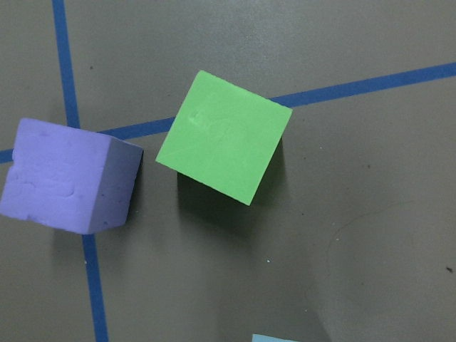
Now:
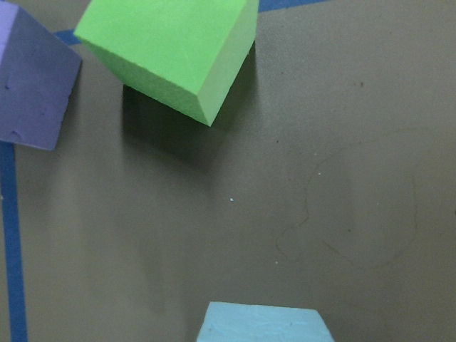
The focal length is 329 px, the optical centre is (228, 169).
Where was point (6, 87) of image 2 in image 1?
[103, 195]
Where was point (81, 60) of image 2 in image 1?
[143, 150]
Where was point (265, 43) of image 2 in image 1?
[290, 133]
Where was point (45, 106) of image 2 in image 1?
[122, 195]
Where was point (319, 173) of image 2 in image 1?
[336, 238]
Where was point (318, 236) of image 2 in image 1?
[337, 288]
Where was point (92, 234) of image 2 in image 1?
[159, 290]
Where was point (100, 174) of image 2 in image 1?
[162, 242]
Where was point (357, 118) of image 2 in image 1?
[365, 194]
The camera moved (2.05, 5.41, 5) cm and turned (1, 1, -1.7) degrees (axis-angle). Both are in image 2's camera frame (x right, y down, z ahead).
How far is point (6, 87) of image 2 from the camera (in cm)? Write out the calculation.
Match in image 1: (103, 195)
Lens distortion: small
Corrected for the turn = (103, 195) rotated by (-1, -1, 1.7) degrees = (95, 197)
Parallax in y = 197 - 87 = 110 px
Pixels from centre = 197 - 169 = 28 px
Depth = (focal length · move down - pixels from centre · move ahead) / parallax = (329 · 5.41 - 28 · 5) / 110 = (1779.89 - 140) / 110 = 1639.89 / 110 = 14.9 cm
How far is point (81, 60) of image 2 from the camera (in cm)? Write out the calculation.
Match in image 1: (143, 150)
Lens distortion: small
Corrected for the turn = (143, 150) rotated by (-1, -1, 1.7) degrees = (137, 153)
Parallax in y = 153 - 60 = 93 px
Pixels from centre = 153 - 169 = -16 px
Depth = (focal length · move down - pixels from centre · move ahead) / parallax = (329 · 5.41 - (-16) · 5) / 93 = (1779.89 - (-80)) / 93 = 1859.89 / 93 = 20.0 cm
